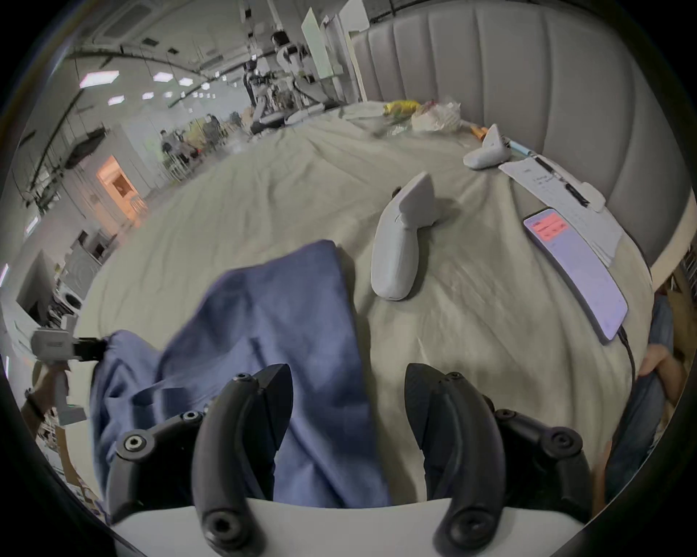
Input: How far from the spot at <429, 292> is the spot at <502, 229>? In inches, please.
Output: 4.5 in
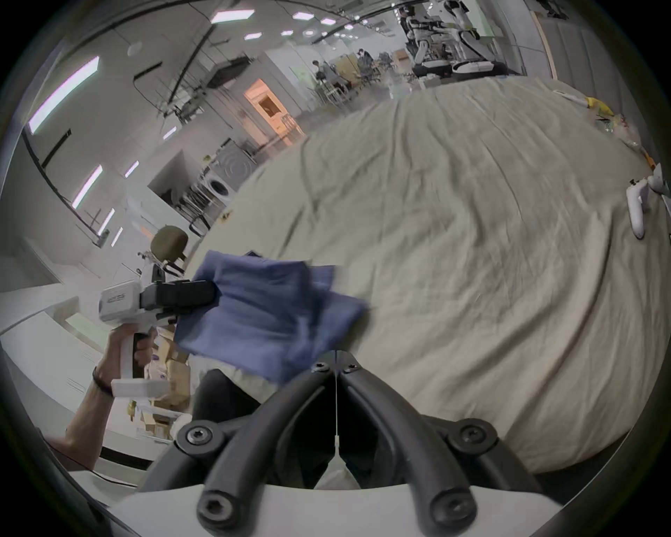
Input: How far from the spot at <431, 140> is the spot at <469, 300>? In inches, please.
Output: 14.4 in
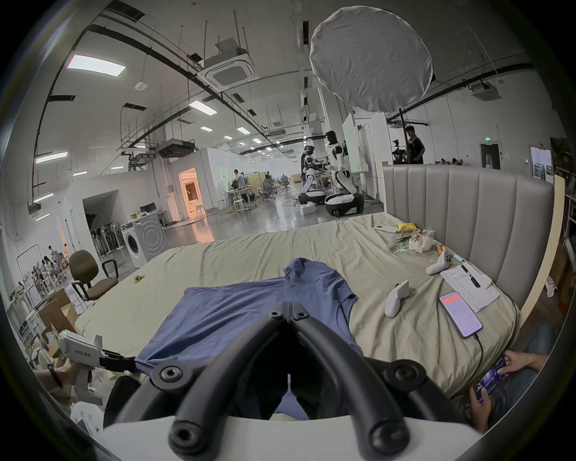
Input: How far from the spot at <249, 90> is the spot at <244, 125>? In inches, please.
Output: 68.2 in
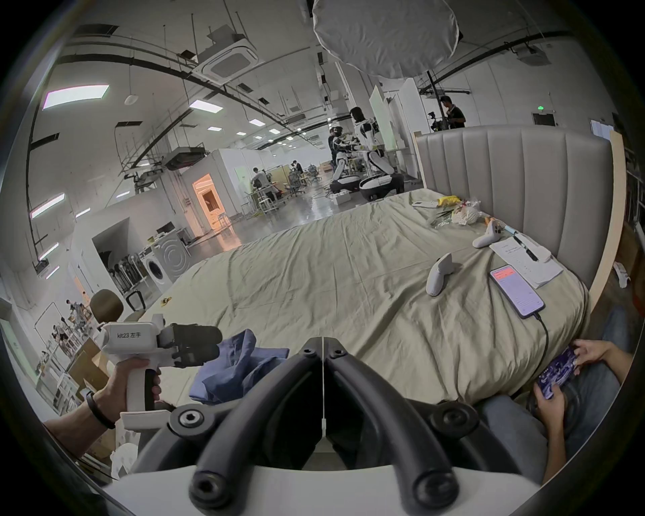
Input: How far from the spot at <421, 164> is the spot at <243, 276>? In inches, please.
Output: 48.0 in
